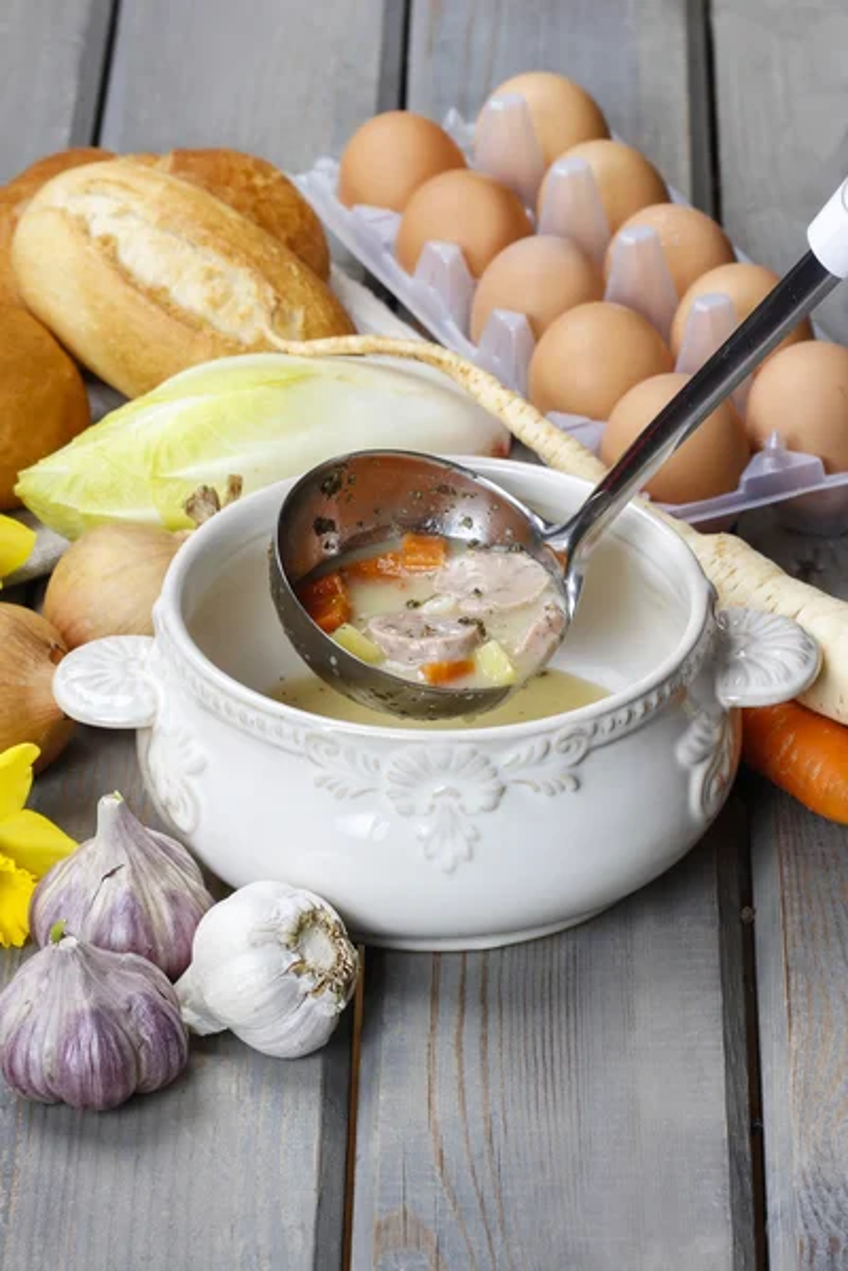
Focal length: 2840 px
distance the brown egg at (594,359) and the onion at (121,573)
Answer in inches. Roughly is fine. Answer in JSON.
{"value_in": 8}
distance the ladle bowl at (378,517) and the white ceramic soup tureen at (444,791)
Answer in inches. Roughly is fine. Answer in JSON.
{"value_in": 5}
I need the width of the brown egg at (594,359). Answer in inches. Roughly is fine. Answer in JSON.
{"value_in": 2}
Hey, how wide's the ladle bowl, in inches? Roughly is fine. Answer in JSON.
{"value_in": 4}
Do you think the white ceramic soup tureen or the onion at (121,573) is bigger in real life? Answer in JSON.
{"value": "white ceramic soup tureen"}
Please identify which of the brown egg at (594,359) and the white ceramic soup tureen is nearest the camera. Answer in JSON.
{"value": "white ceramic soup tureen"}
